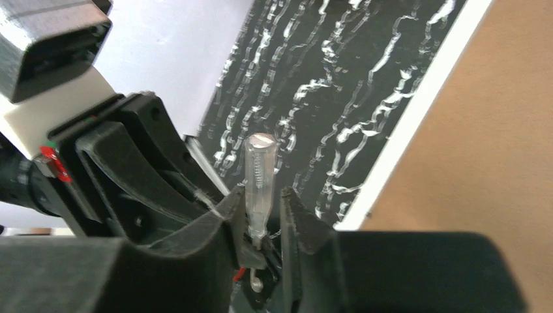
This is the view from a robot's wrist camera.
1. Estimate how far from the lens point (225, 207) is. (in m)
Its depth is about 0.112 metres.
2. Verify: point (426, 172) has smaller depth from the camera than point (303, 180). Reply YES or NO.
YES
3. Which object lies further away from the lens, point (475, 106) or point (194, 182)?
Point (475, 106), I'd say.
